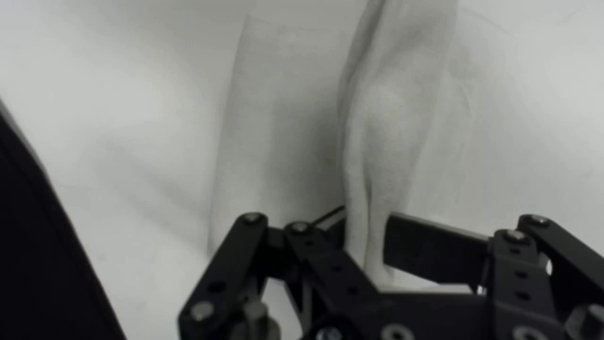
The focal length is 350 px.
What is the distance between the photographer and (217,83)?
0.234 meters

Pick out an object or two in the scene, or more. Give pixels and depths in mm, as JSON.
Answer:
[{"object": "towel", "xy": [387, 118], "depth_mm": 145}]

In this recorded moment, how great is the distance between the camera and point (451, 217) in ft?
0.878

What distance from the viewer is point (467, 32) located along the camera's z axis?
240mm

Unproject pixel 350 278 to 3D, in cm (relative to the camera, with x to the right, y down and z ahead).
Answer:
(1.2, 2.8, 9.1)

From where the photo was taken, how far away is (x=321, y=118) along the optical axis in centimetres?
23.9

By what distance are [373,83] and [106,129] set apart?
7.27 inches

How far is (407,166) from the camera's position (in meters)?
0.147

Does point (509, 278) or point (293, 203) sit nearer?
point (509, 278)

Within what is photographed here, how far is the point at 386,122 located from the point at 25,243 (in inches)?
9.85

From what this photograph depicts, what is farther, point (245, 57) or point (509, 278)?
point (245, 57)

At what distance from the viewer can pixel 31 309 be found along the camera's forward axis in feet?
0.794

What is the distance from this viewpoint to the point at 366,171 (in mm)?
146

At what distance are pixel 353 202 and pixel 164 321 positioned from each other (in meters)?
0.208

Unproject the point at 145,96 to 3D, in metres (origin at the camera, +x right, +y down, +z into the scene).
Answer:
(-0.106, -0.050, 0.232)

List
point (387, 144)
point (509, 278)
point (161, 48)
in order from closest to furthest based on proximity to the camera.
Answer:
1. point (509, 278)
2. point (387, 144)
3. point (161, 48)

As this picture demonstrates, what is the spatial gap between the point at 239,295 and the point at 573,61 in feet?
0.945

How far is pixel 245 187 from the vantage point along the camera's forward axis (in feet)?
0.796
